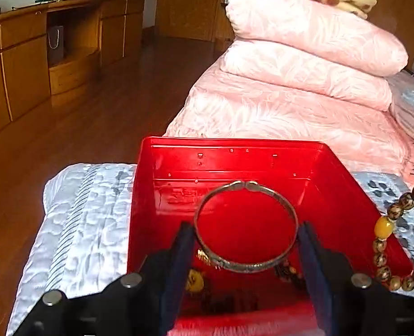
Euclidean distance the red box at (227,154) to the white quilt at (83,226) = 20.2 centimetres
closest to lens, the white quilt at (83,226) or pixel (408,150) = The white quilt at (83,226)
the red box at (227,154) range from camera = 36.2 centimetres
